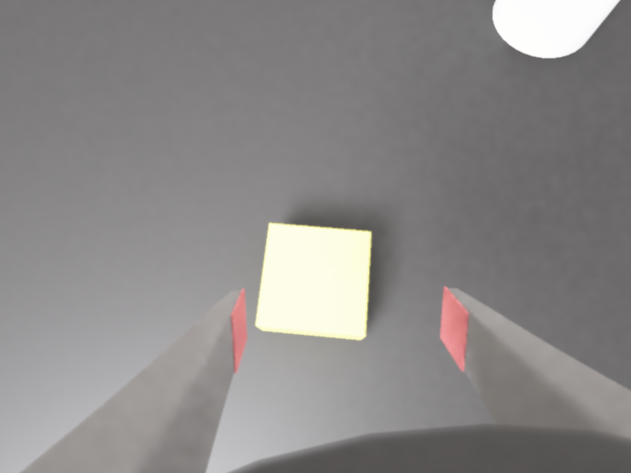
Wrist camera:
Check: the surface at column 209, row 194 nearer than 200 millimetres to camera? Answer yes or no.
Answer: no
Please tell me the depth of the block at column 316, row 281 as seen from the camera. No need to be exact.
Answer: approx. 22 centimetres
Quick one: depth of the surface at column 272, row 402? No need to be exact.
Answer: approx. 23 centimetres
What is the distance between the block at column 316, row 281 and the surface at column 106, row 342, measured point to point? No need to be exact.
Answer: approx. 13 centimetres
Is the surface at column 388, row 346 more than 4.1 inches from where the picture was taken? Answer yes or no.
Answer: yes
